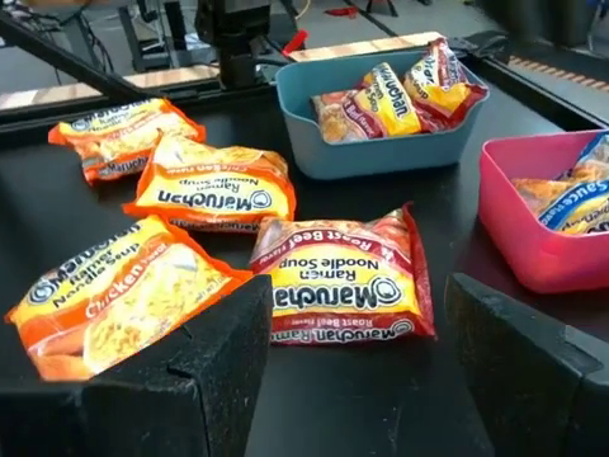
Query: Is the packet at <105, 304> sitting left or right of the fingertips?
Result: Left
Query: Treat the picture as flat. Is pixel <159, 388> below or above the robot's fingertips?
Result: Below
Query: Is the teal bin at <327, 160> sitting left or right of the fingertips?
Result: Left
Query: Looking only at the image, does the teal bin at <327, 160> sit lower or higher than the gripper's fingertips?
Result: Higher
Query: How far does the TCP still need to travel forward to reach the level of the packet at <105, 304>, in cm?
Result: 13.8 centimetres
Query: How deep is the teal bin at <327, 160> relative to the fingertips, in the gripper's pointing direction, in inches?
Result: 11.7 inches
